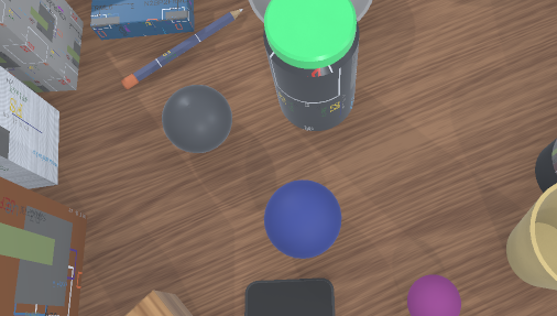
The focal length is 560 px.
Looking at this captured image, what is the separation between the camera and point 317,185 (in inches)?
16.73

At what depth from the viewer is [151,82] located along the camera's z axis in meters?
0.515

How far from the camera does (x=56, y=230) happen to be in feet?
1.414

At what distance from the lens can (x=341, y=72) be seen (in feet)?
1.250

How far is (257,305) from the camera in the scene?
44.3 cm

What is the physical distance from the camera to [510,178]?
1.501 feet

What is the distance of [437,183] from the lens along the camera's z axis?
1.518ft

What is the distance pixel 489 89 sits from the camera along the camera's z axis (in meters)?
0.481

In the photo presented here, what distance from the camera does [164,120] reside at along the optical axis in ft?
1.489
